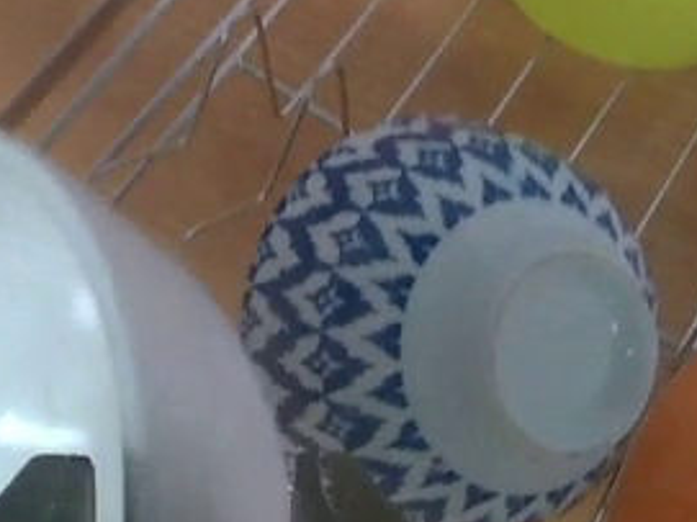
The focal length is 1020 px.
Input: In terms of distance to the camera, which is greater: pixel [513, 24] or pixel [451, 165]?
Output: pixel [513, 24]
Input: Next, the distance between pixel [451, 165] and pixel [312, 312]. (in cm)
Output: 4.9 cm
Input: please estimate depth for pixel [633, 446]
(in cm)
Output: 26.3 cm
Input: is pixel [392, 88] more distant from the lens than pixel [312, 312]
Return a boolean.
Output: true
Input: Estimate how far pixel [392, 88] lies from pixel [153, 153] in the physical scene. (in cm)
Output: 9.6 cm
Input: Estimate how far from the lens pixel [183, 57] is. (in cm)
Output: 38.6 cm
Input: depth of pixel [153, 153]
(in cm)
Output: 36.8 cm
